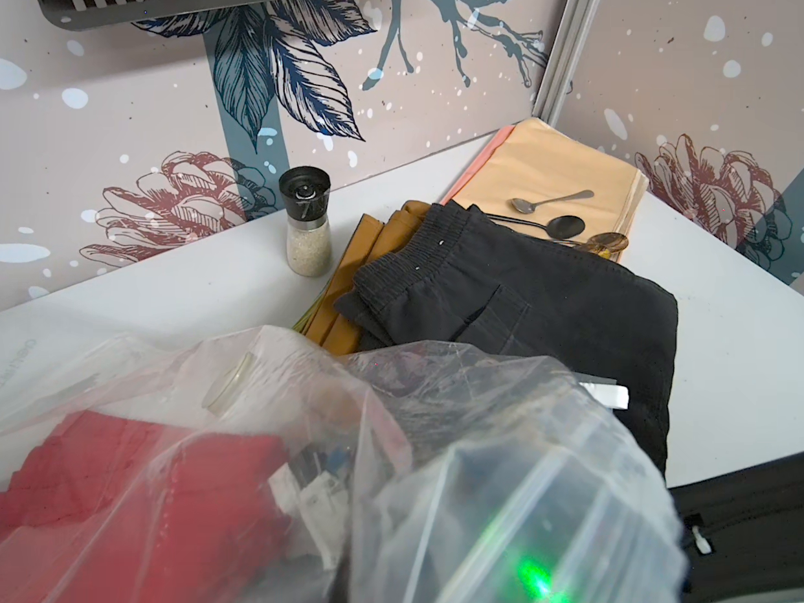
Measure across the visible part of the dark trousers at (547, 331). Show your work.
True size ~ 26.8 cm
Endpoints: (375, 261), (671, 381)
Size in pixels = sqrt((671 - 375)**2 + (381 - 261)**2) = 319 px
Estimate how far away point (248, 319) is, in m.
0.545
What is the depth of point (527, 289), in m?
0.417
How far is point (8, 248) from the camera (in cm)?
53.1
